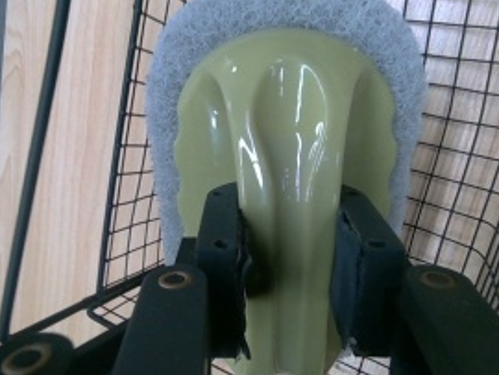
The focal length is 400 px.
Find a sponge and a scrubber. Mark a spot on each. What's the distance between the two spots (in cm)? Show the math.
Sponge: pixel (259, 2), depth ≈ 9.8 cm
Scrubber: pixel (287, 87), depth ≈ 8.7 cm
Offset across the image ≈ 2.5 cm
Depth offset = 9.8 - 8.7 = 1.1 cm
Total distance = sqrt(offset across the image^2 + depth offset^2) = sqrt(2.5^2 + 1.1^2) = 2.7 cm
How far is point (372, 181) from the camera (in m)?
0.12
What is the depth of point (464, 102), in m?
0.17
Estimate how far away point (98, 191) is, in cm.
28.3
